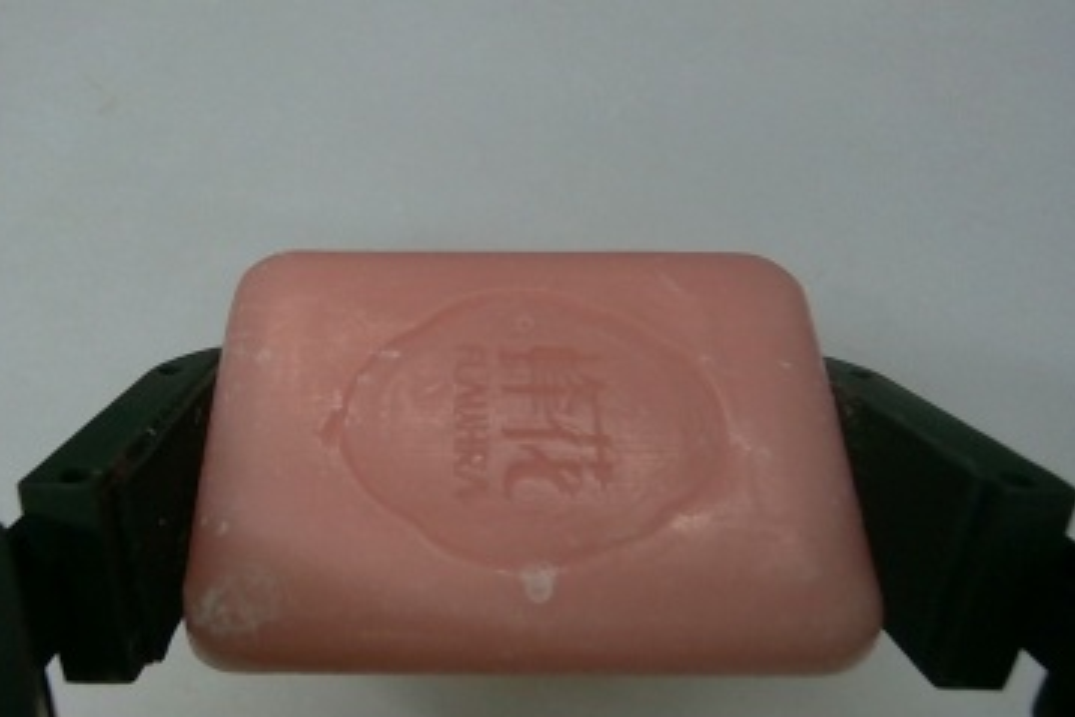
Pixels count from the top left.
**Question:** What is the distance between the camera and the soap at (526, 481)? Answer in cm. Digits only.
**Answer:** 7.2

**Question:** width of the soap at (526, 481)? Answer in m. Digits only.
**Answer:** 0.050

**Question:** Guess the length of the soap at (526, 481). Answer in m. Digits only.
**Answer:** 0.075

